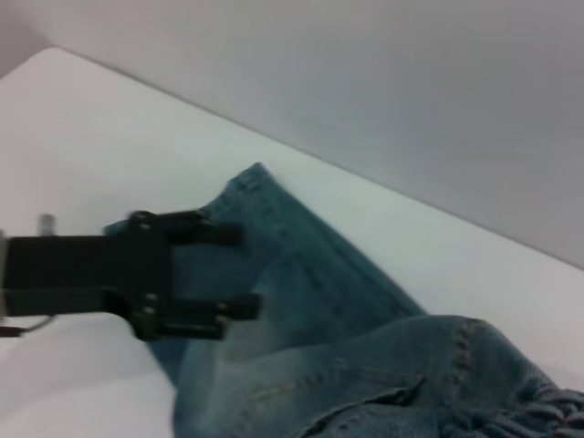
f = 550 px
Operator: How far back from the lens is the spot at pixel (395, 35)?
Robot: 34.3 cm
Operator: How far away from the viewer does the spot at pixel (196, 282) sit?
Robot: 49.1 cm
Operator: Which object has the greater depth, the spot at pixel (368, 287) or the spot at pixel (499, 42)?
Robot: the spot at pixel (368, 287)
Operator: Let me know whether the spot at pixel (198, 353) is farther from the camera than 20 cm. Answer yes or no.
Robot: yes
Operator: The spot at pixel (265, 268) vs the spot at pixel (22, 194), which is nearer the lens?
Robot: the spot at pixel (265, 268)
